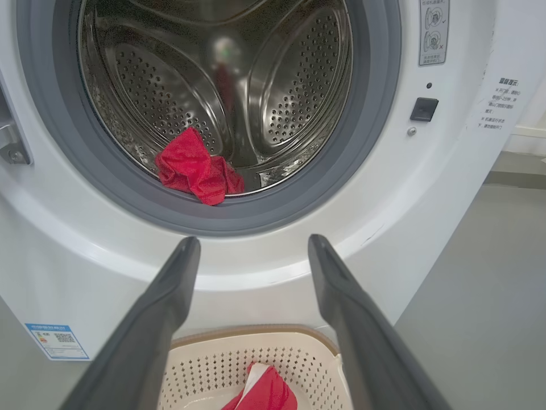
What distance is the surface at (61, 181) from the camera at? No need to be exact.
0.27 meters

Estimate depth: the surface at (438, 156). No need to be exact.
0.30 meters

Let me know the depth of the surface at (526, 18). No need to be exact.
0.23 meters

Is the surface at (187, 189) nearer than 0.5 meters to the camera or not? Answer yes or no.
yes

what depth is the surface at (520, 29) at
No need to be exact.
0.23 meters

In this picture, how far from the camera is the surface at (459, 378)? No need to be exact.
0.52 meters

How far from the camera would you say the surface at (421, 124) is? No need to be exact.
0.29 meters

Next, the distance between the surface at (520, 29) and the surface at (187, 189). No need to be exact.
0.37 meters

